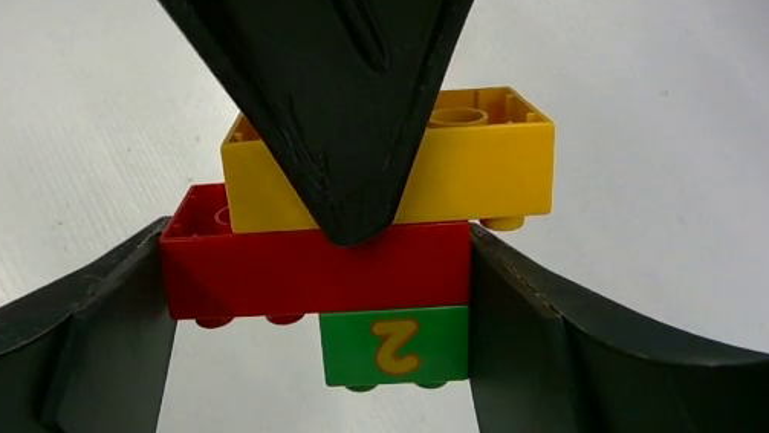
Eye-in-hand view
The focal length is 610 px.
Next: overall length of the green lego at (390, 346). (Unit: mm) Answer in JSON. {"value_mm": 30}
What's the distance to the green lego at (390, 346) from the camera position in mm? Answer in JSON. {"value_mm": 126}
